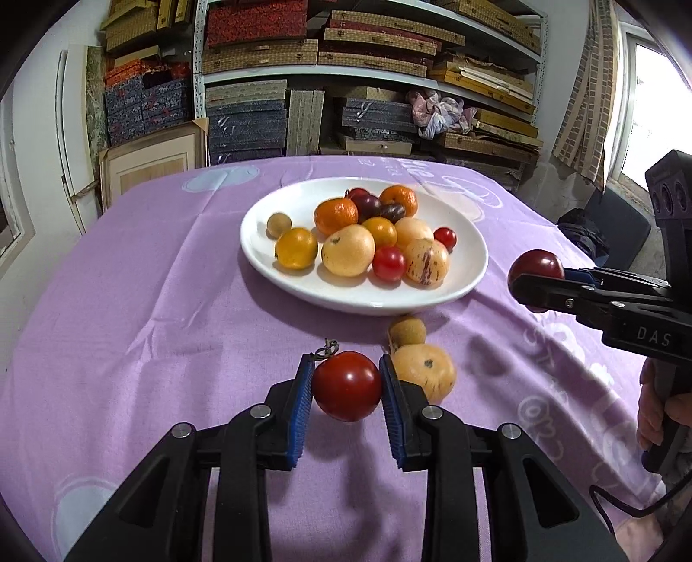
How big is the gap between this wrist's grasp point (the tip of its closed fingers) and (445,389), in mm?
70

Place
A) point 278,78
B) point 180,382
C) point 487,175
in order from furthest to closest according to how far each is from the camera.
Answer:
point 487,175 → point 278,78 → point 180,382

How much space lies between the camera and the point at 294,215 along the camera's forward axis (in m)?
0.307

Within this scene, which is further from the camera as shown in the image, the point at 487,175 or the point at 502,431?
the point at 487,175

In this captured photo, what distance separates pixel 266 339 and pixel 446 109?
1401 mm

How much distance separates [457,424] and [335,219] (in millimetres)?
226

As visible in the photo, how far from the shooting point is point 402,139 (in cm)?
117.8

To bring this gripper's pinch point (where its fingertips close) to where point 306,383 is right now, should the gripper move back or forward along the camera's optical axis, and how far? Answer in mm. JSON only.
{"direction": "back", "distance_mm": 33}

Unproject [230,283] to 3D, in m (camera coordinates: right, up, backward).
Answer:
(-0.109, 0.010, -0.233)

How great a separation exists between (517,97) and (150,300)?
1.793 m

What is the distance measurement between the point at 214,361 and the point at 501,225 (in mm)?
453

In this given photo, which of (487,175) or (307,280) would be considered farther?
(487,175)

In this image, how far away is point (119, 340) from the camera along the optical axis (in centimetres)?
17.0

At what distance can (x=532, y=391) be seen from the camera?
0.167 meters

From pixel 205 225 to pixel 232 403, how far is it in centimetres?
25.6

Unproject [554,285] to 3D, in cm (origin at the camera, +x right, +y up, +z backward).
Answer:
(11.4, 0.5, -11.4)

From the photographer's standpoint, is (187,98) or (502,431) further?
(187,98)

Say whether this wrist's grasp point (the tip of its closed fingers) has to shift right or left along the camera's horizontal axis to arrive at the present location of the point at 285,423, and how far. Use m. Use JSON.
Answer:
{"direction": "left", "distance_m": 0.019}

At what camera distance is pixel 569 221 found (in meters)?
0.939

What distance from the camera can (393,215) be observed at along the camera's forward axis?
0.866 ft

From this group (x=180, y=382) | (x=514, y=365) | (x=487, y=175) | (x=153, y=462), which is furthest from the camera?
(x=487, y=175)

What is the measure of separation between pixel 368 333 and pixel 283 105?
4.103 feet

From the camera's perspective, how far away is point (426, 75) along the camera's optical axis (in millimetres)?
972

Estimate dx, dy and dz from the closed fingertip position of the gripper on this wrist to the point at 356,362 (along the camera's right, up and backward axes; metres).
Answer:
(0.004, 0.007, 0.024)

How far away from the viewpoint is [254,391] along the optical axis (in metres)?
0.161

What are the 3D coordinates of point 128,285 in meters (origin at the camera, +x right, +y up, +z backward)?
(-0.240, 0.010, -0.220)

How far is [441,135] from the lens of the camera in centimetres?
109.6
